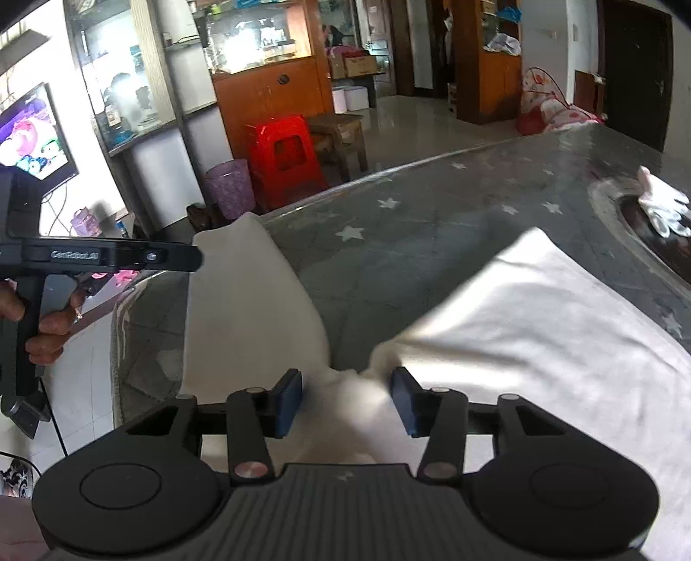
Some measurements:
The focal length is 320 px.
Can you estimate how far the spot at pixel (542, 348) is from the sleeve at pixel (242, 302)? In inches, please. They're about 8.2 inches apart.
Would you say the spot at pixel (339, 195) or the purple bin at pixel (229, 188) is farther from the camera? The purple bin at pixel (229, 188) is more distant.
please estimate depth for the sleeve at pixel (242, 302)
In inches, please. Close to 9.2 inches.
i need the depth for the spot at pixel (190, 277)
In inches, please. Close to 10.6 inches.
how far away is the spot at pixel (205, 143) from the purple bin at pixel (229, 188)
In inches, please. roughly 13.6 inches
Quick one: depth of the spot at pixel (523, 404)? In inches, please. 3.1 inches, roughly.
